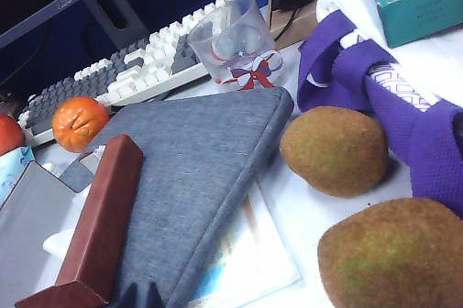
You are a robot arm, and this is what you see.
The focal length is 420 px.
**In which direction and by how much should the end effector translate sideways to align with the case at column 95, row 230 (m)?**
0.055 meters to the left.

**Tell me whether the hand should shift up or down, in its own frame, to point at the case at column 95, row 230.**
Down.

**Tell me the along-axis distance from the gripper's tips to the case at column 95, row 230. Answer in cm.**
Roughly 15.0 centimeters.

